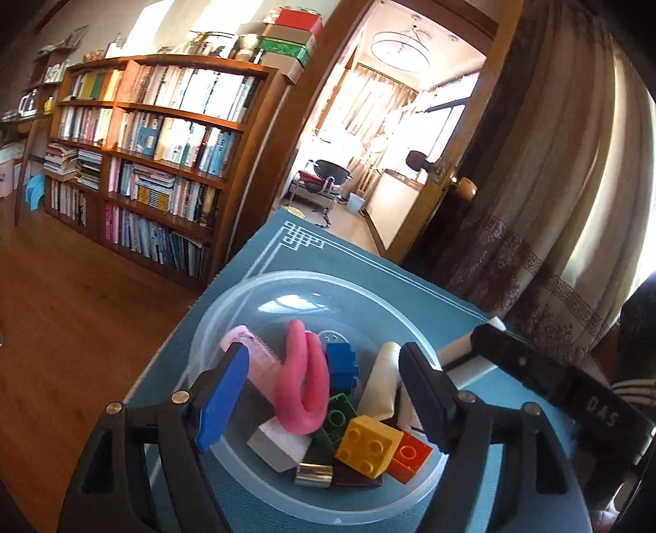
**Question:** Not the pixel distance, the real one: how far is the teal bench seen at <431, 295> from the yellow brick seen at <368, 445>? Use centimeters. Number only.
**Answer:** 38.0

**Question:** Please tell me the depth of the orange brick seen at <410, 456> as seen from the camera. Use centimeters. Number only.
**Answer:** 14.0

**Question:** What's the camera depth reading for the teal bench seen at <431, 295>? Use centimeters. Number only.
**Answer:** 44.7

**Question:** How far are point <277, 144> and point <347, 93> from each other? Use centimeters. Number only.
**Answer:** 359.3

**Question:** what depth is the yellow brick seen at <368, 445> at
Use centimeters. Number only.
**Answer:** 11.8

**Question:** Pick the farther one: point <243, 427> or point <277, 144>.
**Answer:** point <277, 144>

